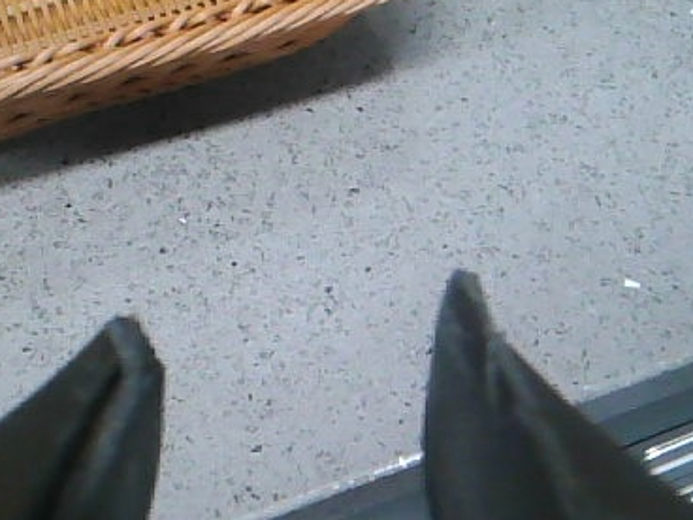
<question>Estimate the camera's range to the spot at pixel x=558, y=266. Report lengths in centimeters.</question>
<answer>around 33.0 cm</answer>
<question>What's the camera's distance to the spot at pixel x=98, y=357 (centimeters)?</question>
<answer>around 10.2 cm</answer>
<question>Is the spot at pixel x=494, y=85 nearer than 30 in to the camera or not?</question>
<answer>yep</answer>
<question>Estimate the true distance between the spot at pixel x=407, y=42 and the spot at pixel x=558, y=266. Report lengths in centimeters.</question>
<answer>around 11.3 cm</answer>
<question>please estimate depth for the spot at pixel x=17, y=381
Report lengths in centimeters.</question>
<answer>around 30.3 cm</answer>
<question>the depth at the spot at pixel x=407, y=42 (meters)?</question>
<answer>around 0.376 m</answer>
